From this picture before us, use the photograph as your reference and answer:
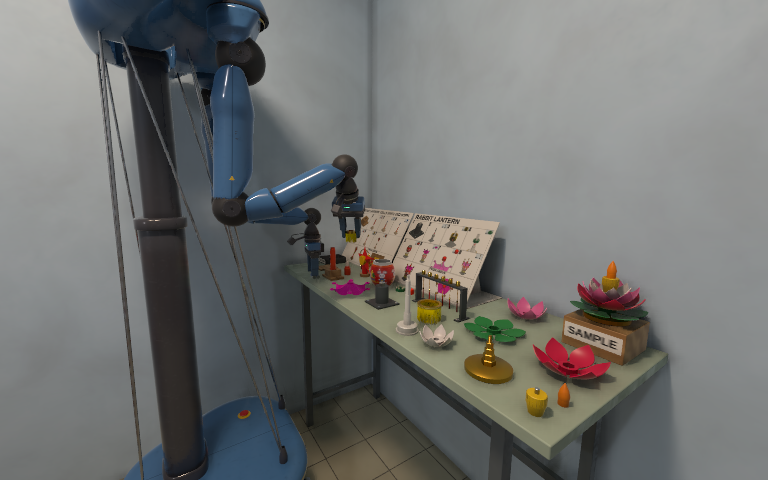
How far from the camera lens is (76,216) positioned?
1.12 metres

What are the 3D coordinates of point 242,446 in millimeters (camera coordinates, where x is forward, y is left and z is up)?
(1128, 497, -726)

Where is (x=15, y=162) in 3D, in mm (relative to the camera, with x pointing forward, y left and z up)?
(1022, 1174, 247)

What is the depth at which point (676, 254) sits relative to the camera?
715mm

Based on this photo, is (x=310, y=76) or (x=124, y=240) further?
(x=310, y=76)

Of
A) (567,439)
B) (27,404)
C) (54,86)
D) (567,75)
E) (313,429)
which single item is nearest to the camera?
(567,439)

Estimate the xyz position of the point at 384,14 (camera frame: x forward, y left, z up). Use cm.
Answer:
(153.9, -0.2, 108.1)

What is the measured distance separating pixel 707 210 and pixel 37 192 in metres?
1.86

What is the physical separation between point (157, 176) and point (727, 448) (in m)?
1.47

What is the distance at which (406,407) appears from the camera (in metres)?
1.66

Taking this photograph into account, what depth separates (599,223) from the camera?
0.84m

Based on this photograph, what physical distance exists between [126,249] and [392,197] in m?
1.11

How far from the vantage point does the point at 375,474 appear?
1.33 meters

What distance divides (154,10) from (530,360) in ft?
3.58

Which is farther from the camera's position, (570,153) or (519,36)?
(519,36)

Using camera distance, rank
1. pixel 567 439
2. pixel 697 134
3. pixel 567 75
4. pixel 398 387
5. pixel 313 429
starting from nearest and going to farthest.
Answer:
pixel 567 439, pixel 697 134, pixel 567 75, pixel 313 429, pixel 398 387

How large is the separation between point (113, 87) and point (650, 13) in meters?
1.60

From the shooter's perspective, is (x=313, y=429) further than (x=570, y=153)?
Yes

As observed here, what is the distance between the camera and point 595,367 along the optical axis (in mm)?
652

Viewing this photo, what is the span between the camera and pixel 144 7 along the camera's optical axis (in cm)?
64.2

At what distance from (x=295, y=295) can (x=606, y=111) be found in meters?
1.41

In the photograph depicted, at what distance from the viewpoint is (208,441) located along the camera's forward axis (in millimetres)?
1149

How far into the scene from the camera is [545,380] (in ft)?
2.07
